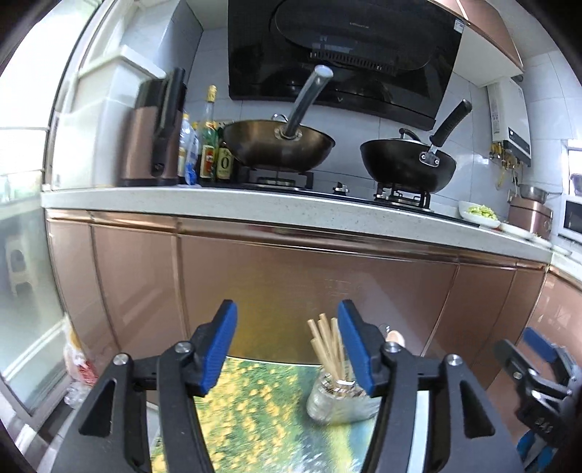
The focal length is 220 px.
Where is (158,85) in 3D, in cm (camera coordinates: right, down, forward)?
(-28.9, -35.4, 33.7)

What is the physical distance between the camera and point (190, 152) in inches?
21.66

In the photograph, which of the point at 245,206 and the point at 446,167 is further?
the point at 446,167

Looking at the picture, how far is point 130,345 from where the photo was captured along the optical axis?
1.498 feet

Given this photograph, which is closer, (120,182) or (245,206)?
(245,206)

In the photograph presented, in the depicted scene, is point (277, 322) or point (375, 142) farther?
point (375, 142)

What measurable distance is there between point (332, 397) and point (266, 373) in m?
0.189

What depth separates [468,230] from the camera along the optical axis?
13.59 inches

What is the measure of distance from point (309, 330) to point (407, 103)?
93.4cm

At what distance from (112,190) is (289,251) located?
0.380m

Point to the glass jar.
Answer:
(337, 400)

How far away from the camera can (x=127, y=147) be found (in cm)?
37.1

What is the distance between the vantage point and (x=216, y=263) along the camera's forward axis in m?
0.382

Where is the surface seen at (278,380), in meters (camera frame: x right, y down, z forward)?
(-0.020, 0.275, 0.395)

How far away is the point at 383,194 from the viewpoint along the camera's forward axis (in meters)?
0.663

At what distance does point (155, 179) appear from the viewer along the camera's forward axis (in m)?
0.398

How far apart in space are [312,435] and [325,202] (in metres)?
0.391

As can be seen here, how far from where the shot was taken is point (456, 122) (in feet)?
1.057
